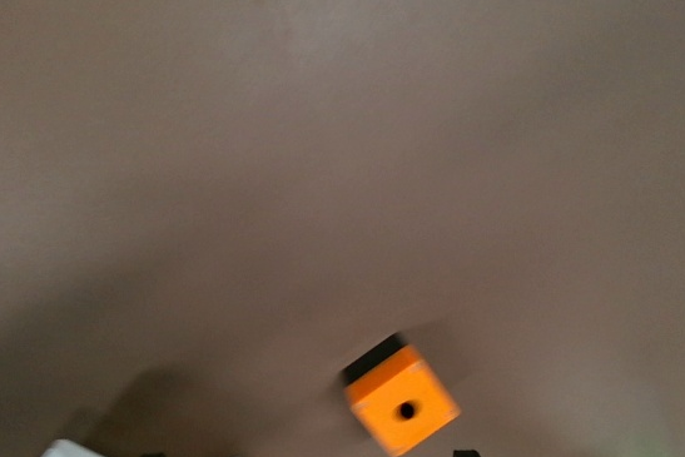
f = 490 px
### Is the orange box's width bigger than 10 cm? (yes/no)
no

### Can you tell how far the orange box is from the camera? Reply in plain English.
In this image, the depth of the orange box is roughly 43.6 cm.

